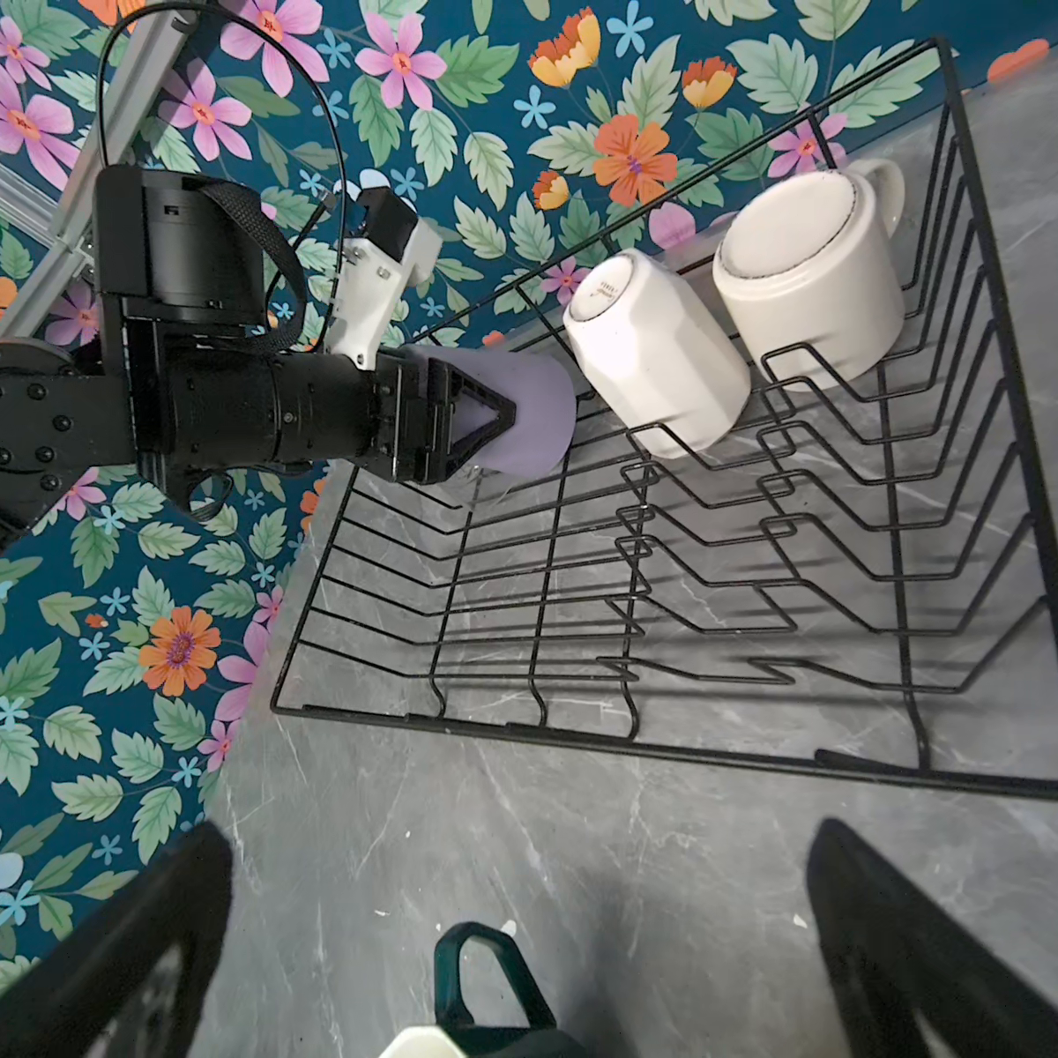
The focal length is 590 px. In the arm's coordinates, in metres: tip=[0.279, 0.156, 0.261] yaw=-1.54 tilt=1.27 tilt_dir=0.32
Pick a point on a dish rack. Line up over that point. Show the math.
Dish rack: pixel (793, 600)
Spot straight below the gripper: (923, 972)
Offset right in the image ≈ 0.000 m
Offset up in the image ≈ 0.159 m
Image right, in the arm's axes = (cos(yaw), sin(yaw)) = (cos(-1.54), sin(-1.54)) = (0.031, -1.000)
Image up, in the arm's axes = (-sin(yaw), cos(yaw)) = (1.000, 0.031)
Move = offset right × image right + offset up × image up = 0.000 × (0.031, -1.000) + 0.159 × (1.000, 0.031) = (0.159, 0.005) m
New position = tip + move = (0.279, 0.156) + (0.159, 0.005) = (0.438, 0.161) m
Distance to move = √(0.159² + 0.005²) = 0.159 m
Lined up already (within 0.02 m)? 0.159 ≥ 0.02, so no
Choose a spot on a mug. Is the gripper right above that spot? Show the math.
Mug: pixel (804, 270)
Spot straight below the gripper: (923, 972)
Offset right in the image ≈ 0.077 m, ignoring height (the point only appears left of the landing spot because of the viewpoint)
Offset up in the image ≈ 0.253 m
Image right, in the arm's axes = (cos(yaw), sin(yaw)) = (cos(-1.54), sin(-1.54)) = (0.031, -1.000)
Image up, in the arm's axes = (-sin(yaw), cos(yaw)) = (1.000, 0.031)
Move = offset right × image right + offset up × image up = 0.077 × (0.031, -1.000) + 0.253 × (1.000, 0.031) = (0.255, -0.069) m
New position = tip + move = (0.279, 0.156) + (0.255, -0.069) = (0.534, 0.087) m
Distance to move = √(0.255² + (-0.069)²) = 0.264 m
Lined up (within 0.02 m)? 0.264 ≥ 0.02, so no
